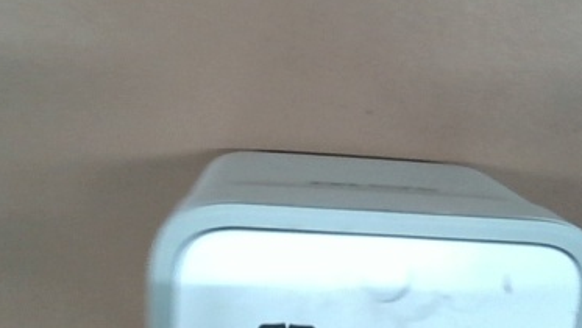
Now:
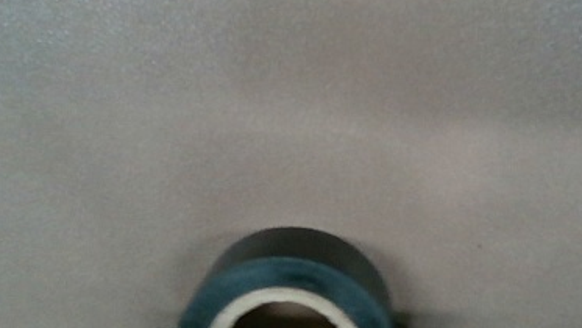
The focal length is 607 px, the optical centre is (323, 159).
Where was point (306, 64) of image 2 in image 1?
out of view
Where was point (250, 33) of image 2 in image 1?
out of view
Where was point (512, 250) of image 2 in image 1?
out of view
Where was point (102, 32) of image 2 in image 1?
out of view
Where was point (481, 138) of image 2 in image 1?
out of view
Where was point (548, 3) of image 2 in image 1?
out of view
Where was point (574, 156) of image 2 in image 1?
out of view
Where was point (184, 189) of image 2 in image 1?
out of view
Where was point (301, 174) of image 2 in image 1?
out of view
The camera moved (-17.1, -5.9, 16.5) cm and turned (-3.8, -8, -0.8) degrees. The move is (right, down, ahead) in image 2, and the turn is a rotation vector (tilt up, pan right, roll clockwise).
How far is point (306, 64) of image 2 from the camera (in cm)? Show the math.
Same point in image 1: out of view, so can't triangulate
Depth ≈ 13.7 cm
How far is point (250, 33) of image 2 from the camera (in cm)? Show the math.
Same point in image 1: out of view, so can't triangulate
Depth ≈ 13.6 cm
